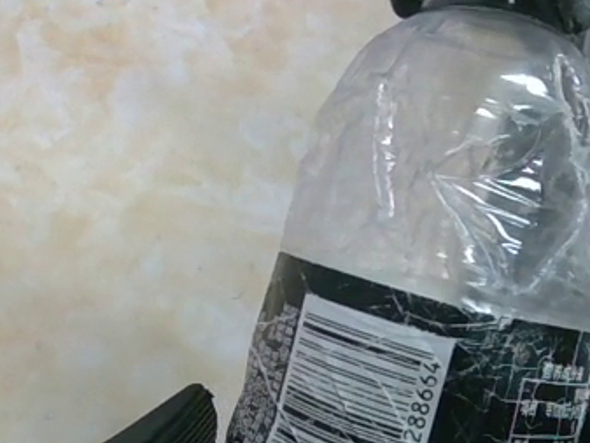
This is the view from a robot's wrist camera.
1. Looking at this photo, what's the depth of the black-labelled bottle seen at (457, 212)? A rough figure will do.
It's 10 centimeters away.
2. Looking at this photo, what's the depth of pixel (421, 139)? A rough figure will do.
It's 11 centimeters away.
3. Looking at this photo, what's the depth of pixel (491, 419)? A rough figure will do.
It's 10 centimeters away.
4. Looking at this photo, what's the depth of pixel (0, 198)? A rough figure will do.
It's 33 centimeters away.
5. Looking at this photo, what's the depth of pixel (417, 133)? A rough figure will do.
It's 11 centimeters away.
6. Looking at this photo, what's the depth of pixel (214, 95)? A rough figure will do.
It's 39 centimeters away.
